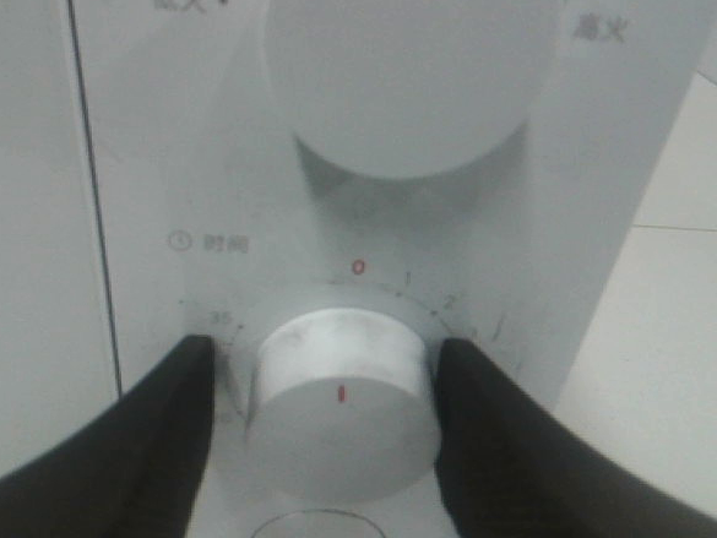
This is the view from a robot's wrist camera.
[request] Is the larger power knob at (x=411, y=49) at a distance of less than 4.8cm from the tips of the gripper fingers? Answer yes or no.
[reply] no
